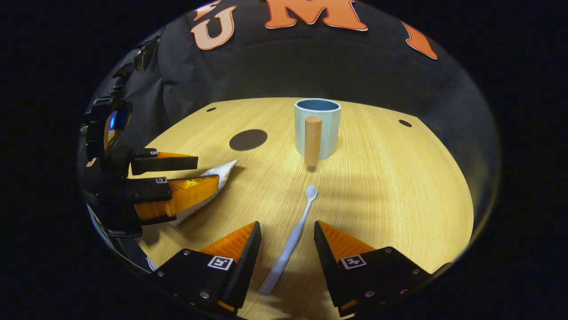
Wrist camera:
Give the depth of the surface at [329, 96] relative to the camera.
approximately 51.6 cm
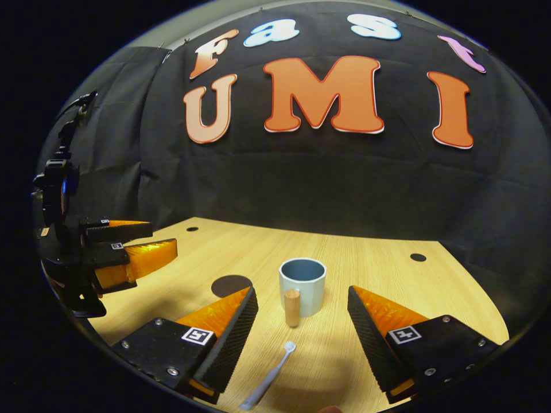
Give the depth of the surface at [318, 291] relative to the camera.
approximately 26.5 cm
